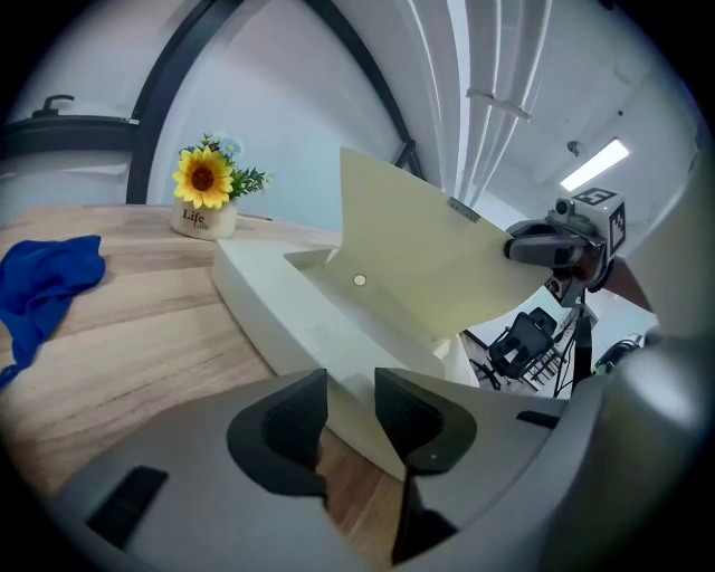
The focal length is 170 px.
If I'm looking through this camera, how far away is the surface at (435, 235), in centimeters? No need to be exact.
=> I'd estimate 18 cm.
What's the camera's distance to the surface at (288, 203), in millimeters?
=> The depth is 905 mm.
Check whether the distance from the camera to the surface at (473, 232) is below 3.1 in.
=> Nope
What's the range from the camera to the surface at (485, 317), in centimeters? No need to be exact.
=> Close to 20 cm.
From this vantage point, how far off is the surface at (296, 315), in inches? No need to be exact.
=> 5 in or so.
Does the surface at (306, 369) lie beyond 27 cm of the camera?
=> Nope
